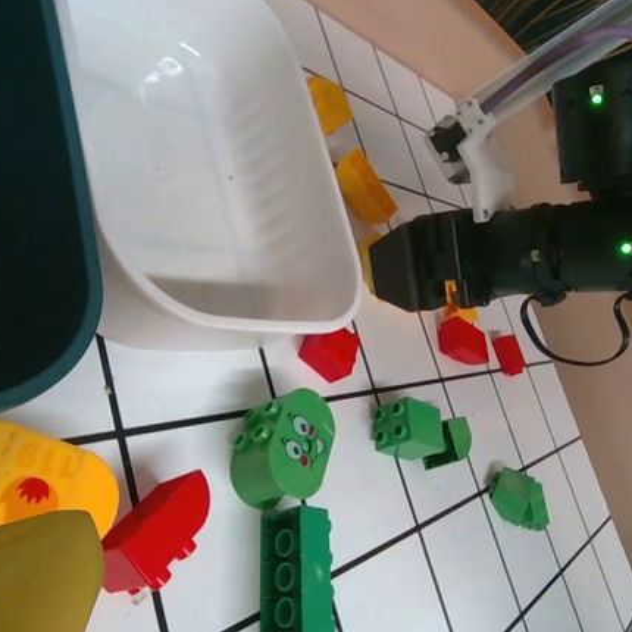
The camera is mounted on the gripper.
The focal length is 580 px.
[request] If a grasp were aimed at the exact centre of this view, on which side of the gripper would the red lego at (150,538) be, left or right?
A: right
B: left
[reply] B
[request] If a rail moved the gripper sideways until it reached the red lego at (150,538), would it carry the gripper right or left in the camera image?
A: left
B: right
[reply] A
